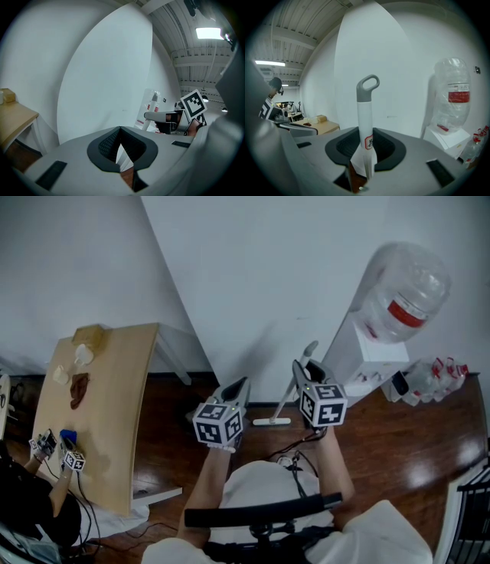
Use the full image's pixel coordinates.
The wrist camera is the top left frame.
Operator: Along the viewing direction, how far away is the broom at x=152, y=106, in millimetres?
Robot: 200
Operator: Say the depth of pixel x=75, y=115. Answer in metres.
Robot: 0.238
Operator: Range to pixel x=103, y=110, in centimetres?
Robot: 31.2
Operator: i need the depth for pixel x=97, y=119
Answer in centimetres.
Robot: 30.0
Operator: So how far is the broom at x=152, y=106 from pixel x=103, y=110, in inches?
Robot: 9.8
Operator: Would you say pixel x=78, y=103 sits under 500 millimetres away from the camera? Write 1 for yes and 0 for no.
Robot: 1
